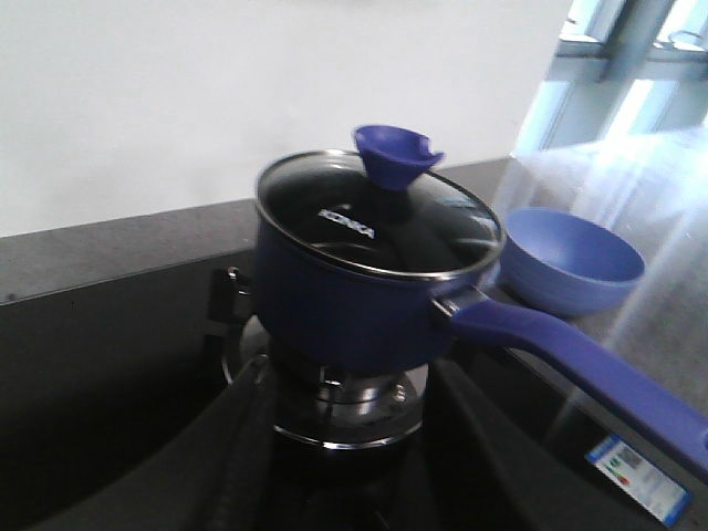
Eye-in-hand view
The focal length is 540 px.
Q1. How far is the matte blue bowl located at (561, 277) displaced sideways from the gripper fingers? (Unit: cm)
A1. 20.2 centimeters to the right

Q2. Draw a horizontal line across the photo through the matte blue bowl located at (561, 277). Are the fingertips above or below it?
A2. Below

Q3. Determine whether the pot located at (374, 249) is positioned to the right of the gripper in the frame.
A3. Yes

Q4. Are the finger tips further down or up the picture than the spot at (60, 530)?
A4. Up

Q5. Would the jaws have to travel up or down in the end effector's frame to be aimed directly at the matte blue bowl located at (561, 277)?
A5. Down

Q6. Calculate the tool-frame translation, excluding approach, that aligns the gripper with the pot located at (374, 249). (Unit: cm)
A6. 1.4 centimeters to the right, 3.8 centimeters down

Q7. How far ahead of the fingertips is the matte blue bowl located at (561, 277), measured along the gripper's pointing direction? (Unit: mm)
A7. 376 millimeters

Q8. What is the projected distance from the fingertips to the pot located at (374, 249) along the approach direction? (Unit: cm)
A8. 18.5 centimeters

